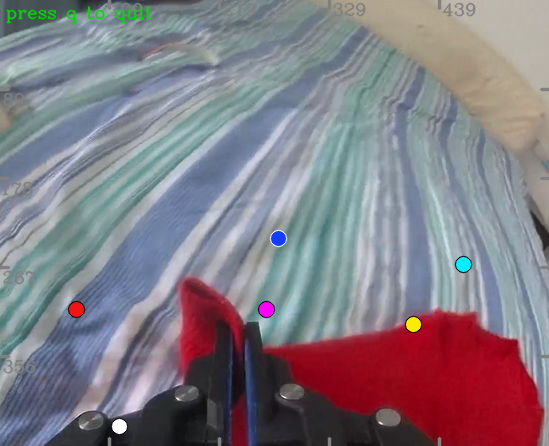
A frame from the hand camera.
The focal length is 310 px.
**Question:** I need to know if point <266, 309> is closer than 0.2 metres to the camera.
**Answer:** No

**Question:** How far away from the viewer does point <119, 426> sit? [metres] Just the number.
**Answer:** 0.059

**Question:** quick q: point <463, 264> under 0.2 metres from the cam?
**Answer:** No

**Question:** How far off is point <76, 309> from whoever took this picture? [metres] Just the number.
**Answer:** 0.196

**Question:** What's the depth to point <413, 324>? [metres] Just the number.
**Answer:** 0.312

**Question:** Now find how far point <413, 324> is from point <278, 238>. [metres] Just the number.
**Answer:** 0.183

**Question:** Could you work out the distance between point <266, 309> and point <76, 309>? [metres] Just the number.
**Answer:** 0.163

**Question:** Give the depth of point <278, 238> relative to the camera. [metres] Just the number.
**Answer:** 0.327

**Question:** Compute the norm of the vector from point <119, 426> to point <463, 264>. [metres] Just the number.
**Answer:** 0.552

